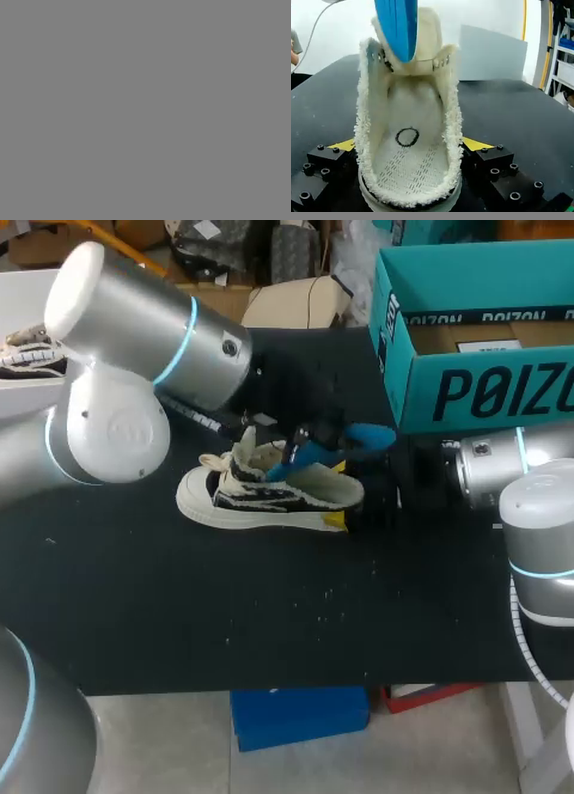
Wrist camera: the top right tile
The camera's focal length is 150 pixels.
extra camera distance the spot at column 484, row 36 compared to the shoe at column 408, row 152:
23 centimetres
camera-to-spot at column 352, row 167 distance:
8 centimetres
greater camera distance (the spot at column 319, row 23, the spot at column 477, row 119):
the spot at column 319, row 23
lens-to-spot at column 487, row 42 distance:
35 centimetres
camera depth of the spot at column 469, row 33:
32 centimetres
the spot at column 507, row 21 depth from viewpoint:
111 centimetres
